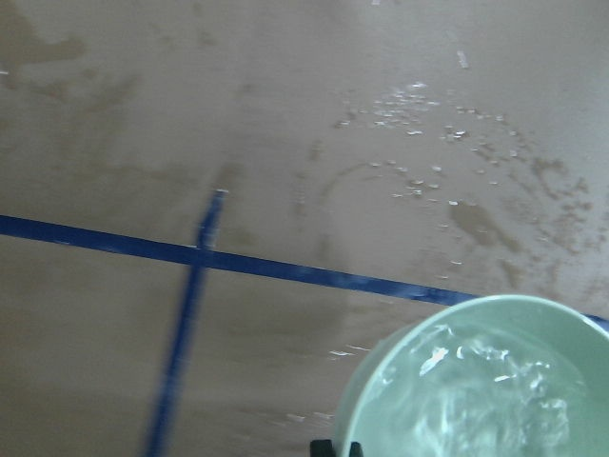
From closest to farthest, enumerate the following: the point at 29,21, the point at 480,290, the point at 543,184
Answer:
the point at 29,21, the point at 480,290, the point at 543,184

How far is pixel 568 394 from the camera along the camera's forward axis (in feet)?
0.660

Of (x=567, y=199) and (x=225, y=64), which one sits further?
(x=567, y=199)

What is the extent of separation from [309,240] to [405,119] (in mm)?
108

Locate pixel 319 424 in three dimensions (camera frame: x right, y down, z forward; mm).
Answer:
(9, 114, 262)

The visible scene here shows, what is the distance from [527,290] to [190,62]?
0.272 metres

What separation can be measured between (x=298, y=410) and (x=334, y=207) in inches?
4.89

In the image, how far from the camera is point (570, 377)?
19.9 centimetres

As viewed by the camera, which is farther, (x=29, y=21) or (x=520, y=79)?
(x=520, y=79)

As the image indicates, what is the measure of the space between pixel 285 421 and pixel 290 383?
0.021m

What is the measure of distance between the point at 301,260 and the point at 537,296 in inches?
7.04

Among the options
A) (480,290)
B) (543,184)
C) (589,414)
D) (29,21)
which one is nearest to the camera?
(589,414)

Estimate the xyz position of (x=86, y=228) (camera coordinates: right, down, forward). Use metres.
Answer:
(-0.118, -0.001, 0.239)

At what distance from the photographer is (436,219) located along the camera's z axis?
0.979ft

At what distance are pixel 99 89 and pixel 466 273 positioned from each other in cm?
25.5

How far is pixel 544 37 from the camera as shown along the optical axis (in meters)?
0.341

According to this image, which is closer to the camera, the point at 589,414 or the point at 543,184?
the point at 589,414

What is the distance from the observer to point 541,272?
318mm

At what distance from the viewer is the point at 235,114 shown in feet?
0.876

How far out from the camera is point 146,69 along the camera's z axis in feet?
0.838

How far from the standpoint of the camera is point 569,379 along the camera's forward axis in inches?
7.86

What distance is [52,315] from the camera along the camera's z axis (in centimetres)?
23.0

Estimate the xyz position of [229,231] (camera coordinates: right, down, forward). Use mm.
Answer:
(-44, 0, 259)
